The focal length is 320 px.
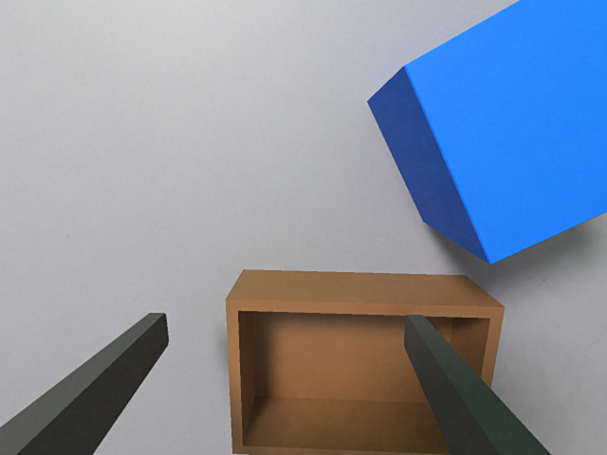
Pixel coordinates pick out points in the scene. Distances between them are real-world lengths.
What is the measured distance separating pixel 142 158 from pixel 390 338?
0.142 meters

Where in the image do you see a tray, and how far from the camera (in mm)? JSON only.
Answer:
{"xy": [345, 359], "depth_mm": 159}

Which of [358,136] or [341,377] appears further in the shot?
[341,377]

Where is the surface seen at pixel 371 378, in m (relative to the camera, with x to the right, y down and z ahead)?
(0.034, 0.076, 0.161)

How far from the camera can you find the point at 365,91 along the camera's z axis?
0.437ft

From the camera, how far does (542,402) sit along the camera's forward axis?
0.540ft

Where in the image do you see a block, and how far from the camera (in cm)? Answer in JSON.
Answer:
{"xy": [505, 126], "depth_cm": 8.0}

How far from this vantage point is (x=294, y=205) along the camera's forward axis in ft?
0.477

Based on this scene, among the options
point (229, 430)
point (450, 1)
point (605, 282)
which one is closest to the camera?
point (450, 1)

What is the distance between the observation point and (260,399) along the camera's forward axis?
0.164m

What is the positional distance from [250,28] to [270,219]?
0.258 feet

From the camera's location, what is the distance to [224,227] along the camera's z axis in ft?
0.488

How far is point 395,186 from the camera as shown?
142mm

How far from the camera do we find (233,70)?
13.3cm

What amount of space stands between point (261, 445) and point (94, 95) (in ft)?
0.546

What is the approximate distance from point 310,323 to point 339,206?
0.058 meters

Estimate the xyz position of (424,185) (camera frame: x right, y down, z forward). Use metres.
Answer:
(0.042, -0.015, 0.113)

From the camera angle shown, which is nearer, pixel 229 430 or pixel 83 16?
pixel 83 16

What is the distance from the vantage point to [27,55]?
0.135m
